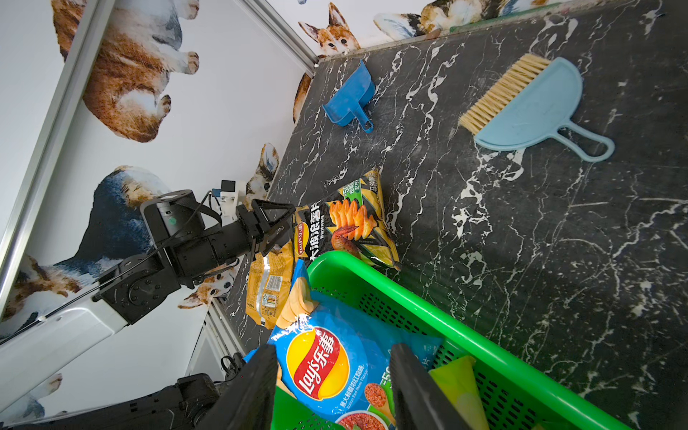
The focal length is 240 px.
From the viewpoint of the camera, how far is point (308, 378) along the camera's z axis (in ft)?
0.945

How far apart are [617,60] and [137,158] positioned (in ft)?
2.607

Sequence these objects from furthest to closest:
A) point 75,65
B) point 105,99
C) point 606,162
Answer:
point 105,99
point 75,65
point 606,162

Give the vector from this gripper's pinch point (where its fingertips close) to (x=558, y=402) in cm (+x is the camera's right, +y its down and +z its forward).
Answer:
(15.8, 7.0, 7.4)

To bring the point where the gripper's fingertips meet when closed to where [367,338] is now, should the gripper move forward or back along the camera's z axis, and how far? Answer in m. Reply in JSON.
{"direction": "forward", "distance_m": 0.187}

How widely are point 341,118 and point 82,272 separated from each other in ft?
2.115

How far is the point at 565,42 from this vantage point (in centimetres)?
30.4

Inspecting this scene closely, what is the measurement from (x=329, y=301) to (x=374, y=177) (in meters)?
0.200

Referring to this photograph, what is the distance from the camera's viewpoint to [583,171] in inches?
10.34

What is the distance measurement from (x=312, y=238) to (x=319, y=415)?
232 millimetres

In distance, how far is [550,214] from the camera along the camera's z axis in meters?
0.272

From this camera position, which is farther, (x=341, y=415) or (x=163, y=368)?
(x=163, y=368)

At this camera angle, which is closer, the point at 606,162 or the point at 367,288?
the point at 606,162

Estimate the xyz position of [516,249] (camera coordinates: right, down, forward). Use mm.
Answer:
(216, 35, 284)

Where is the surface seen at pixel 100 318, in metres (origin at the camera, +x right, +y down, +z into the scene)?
(-0.294, 0.118, 0.304)

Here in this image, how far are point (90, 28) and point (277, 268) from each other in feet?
1.732

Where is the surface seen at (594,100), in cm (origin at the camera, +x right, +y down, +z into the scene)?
(29.5, -12.3, 27.2)

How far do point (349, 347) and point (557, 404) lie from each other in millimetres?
177

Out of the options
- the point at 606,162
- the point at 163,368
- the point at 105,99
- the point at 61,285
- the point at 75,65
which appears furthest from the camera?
the point at 163,368

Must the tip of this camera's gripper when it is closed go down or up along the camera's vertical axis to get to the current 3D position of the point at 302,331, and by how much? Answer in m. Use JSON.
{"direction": "down", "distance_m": 0.076}

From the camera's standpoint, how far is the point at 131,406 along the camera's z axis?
37.0cm

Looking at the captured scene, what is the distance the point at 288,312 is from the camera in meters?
0.294

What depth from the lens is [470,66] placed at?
1.250 ft

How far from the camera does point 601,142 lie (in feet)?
0.842

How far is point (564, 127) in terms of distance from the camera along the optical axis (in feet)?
0.926

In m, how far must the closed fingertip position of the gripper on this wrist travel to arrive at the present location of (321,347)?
0.207
